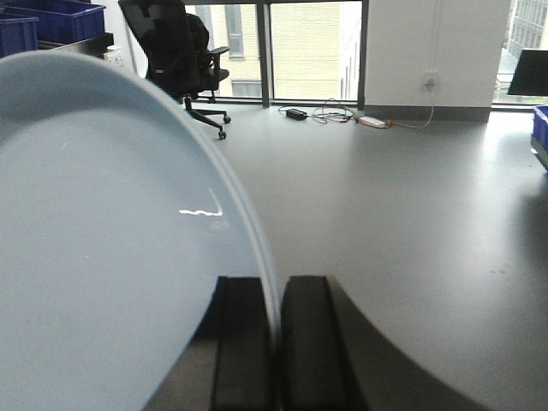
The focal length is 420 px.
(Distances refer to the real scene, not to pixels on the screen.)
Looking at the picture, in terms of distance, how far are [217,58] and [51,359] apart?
3.053 m

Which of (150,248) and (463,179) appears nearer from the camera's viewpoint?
(150,248)

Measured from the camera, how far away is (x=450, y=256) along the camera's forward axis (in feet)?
5.776

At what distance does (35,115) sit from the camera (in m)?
0.153

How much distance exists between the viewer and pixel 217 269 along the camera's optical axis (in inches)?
5.54

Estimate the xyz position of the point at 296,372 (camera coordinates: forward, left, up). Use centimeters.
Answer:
(8.1, -0.4, -3.4)

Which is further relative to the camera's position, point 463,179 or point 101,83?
point 463,179

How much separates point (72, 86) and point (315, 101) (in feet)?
12.233

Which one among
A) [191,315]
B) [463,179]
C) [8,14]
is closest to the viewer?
[191,315]

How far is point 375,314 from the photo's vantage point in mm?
1480

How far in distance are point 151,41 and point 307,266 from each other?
201.8 cm

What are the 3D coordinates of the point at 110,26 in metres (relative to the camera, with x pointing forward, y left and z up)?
(2.913, 1.110, 1.123)

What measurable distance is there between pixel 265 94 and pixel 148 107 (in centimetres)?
374.4

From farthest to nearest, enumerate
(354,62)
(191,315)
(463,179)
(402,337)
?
1. (354,62)
2. (463,179)
3. (402,337)
4. (191,315)

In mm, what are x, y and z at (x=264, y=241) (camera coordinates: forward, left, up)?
(119, 3, -14)

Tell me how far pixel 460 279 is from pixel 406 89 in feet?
6.629

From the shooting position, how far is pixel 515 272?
5.431 feet

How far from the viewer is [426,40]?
10.174 ft

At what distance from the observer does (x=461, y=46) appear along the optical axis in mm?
3060

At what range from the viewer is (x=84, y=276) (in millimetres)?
156

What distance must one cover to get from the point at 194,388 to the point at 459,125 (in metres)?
3.424

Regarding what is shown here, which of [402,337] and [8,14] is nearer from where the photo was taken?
[402,337]

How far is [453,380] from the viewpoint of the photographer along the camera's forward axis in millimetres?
1239
